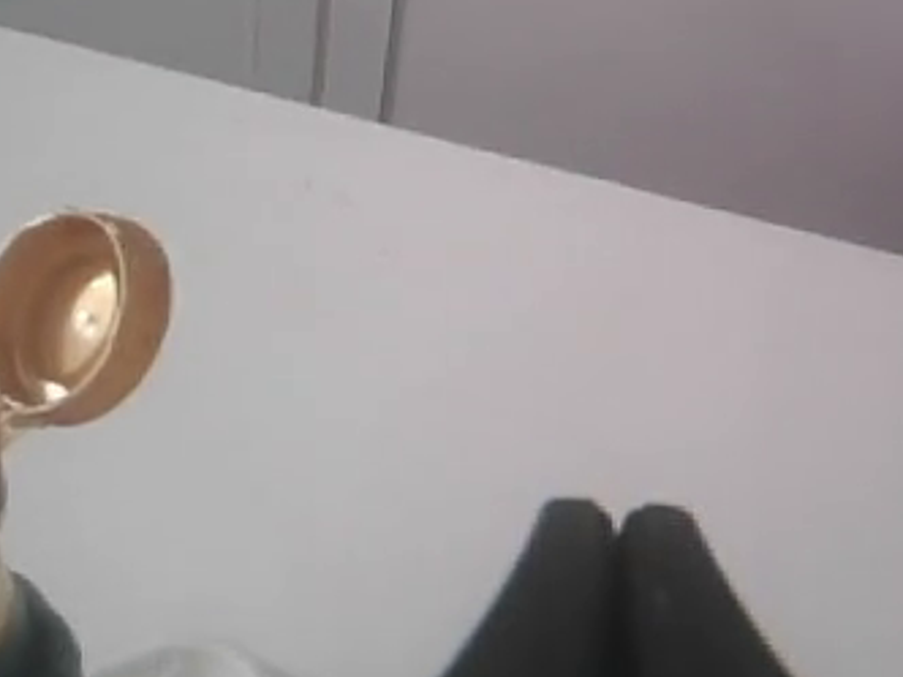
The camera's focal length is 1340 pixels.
gripper axis vs the lid at (72, 308): inside 40 mm? Format: JSON

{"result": false}

How far back from the lens is the lid at (72, 308) in mm? Format: JSON

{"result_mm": 252}

